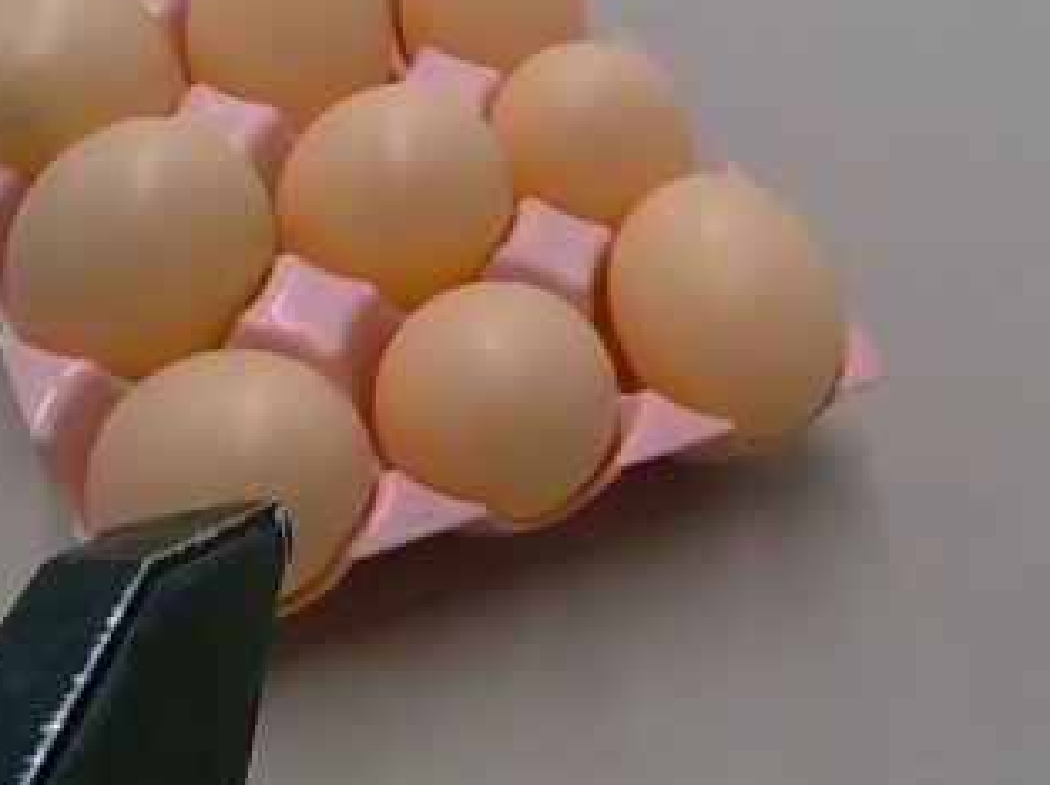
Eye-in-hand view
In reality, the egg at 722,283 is 44 mm wide.
